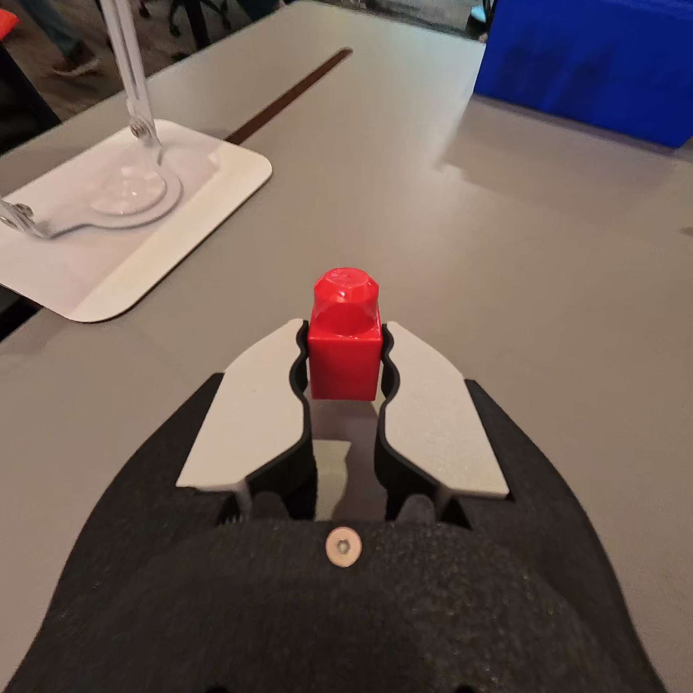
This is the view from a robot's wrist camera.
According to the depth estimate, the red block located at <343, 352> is 12 cm from the camera.
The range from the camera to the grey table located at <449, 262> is 25 cm.
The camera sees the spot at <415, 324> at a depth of 22 cm.
